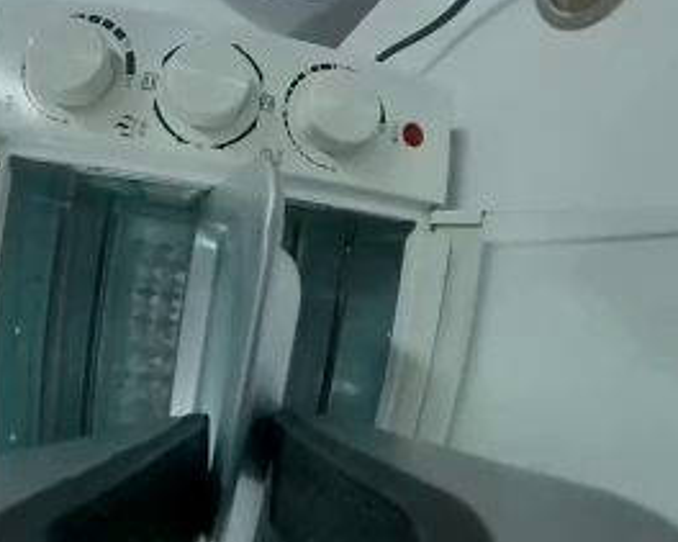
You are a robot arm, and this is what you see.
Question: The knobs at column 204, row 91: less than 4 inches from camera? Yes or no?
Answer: no

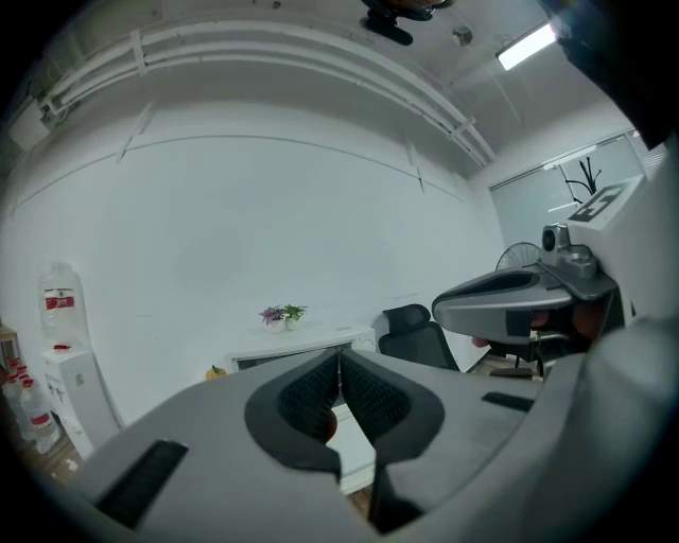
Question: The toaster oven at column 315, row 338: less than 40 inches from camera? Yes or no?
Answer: yes

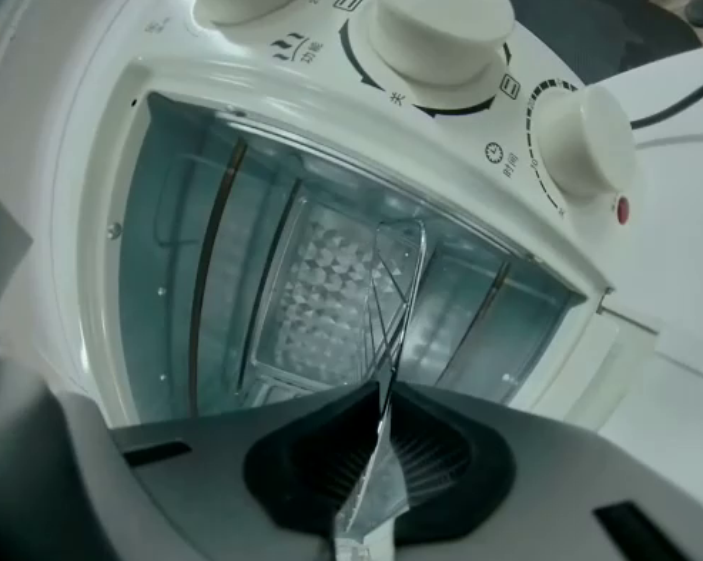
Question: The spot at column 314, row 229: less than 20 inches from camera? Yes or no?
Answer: yes

